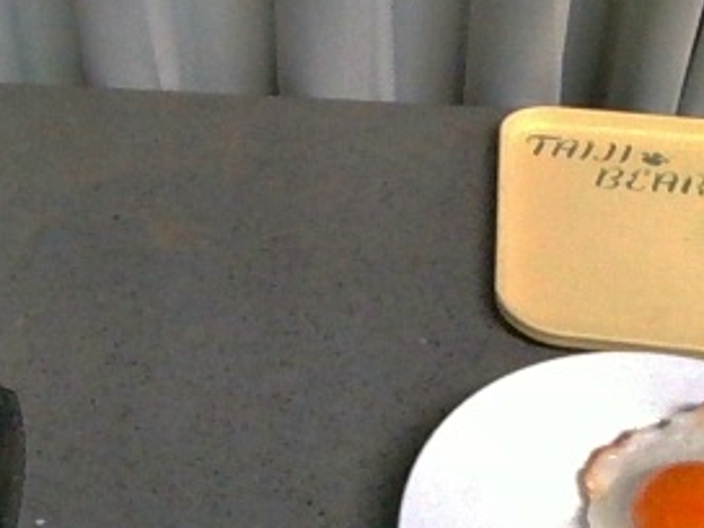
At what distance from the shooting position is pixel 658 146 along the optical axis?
2.136 feet

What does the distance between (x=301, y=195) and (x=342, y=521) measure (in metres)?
0.247

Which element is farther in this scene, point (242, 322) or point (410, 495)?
point (242, 322)

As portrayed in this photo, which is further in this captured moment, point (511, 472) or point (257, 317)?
point (257, 317)

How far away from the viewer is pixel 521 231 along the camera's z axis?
0.569 m

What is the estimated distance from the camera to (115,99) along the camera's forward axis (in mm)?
709

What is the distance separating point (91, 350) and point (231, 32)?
0.281 metres

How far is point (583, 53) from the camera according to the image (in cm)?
69.0

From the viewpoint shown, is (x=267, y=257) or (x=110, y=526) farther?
(x=267, y=257)

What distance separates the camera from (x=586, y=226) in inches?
22.61

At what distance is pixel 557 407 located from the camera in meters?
0.430

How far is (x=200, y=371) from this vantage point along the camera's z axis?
472 mm

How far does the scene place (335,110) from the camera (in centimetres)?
69.7

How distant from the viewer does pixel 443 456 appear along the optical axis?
1.316ft

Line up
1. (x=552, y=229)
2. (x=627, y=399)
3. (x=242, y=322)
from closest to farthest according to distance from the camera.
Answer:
(x=627, y=399), (x=242, y=322), (x=552, y=229)

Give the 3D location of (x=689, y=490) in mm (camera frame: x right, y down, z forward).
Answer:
(120, 80, 372)

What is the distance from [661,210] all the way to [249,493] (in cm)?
30.3

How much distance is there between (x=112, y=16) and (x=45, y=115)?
0.291ft

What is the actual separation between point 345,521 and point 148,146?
337 mm

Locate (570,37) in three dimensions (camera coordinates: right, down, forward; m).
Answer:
(0.145, -0.150, 0.678)

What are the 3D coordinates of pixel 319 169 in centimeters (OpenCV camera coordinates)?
(-2.0, -5.8, 63.3)

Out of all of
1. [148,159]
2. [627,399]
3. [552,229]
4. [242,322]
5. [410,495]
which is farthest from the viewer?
[148,159]

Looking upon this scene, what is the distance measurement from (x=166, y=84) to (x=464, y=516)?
41.7 centimetres
